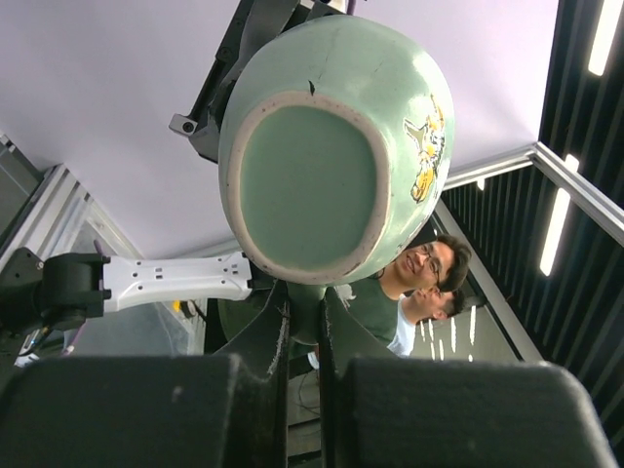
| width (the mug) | 68 mm |
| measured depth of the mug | 91 mm |
